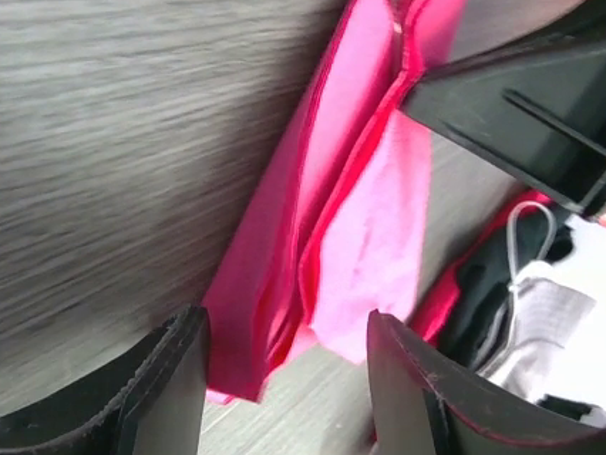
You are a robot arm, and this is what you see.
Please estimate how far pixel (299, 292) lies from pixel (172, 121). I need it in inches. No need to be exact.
Looks like 3 in.
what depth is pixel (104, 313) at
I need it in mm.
134 mm or so.
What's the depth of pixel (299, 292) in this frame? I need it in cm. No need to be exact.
Roughly 18 cm.
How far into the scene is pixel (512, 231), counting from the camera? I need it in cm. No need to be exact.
It's roughly 39 cm from the lens.
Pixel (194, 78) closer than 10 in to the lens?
yes
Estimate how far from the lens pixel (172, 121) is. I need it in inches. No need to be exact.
5 in from the camera.
